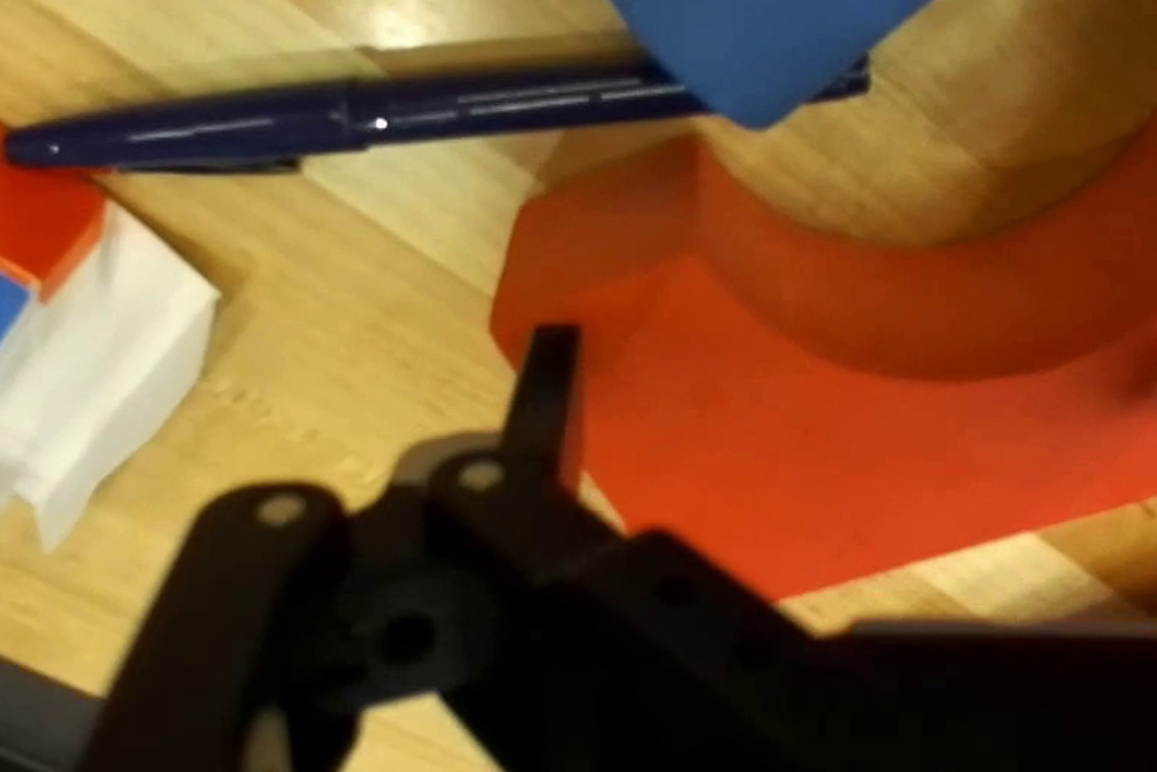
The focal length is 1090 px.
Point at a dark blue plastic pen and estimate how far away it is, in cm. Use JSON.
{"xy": [250, 131], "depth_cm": 17.7}
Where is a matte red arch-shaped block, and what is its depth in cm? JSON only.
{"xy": [872, 406], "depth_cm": 16.3}
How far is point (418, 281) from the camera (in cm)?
20.4
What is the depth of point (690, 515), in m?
0.177
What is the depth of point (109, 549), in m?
0.247
